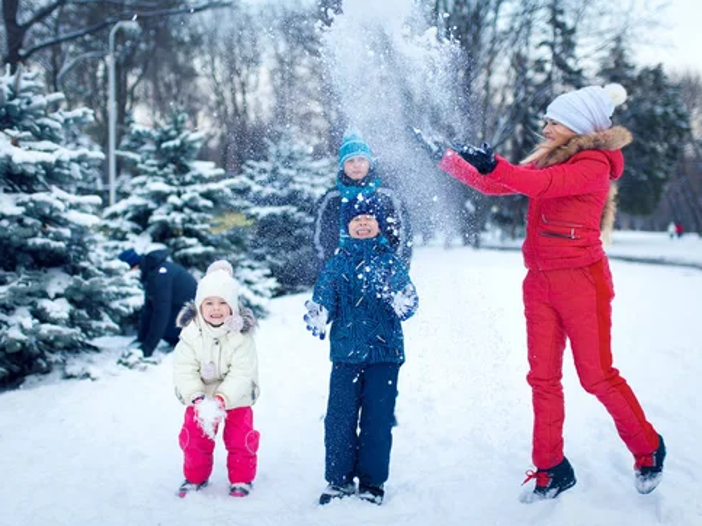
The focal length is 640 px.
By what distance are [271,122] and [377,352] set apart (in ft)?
22.9

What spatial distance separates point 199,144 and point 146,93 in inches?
931

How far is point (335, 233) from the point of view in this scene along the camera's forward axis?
3.78 m

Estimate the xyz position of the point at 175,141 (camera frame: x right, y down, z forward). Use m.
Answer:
(-2.76, -1.90, 9.93)

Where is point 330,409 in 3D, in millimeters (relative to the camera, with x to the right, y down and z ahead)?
(-111, 793, 3475)

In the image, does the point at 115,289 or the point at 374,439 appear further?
the point at 115,289

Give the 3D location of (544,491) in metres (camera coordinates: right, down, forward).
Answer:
(0.98, 1.16, 3.27)

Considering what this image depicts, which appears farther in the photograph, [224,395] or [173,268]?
[173,268]

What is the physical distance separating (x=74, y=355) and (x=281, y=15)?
5442mm

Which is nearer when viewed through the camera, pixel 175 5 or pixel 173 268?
pixel 173 268

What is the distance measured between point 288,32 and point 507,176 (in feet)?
17.6

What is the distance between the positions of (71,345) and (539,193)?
17.3ft

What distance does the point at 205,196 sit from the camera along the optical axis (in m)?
10.1

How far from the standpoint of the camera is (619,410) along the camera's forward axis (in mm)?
3207

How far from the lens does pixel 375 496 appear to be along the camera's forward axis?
3.36 meters

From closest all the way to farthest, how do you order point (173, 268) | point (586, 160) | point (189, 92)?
point (586, 160) < point (173, 268) < point (189, 92)

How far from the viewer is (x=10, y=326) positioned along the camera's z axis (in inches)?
226

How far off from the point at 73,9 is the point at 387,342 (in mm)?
15300

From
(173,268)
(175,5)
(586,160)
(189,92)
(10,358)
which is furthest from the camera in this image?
(189,92)

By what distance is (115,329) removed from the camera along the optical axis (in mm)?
6732

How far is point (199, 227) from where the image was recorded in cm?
974

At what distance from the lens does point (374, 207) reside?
3.49m

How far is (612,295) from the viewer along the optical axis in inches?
129
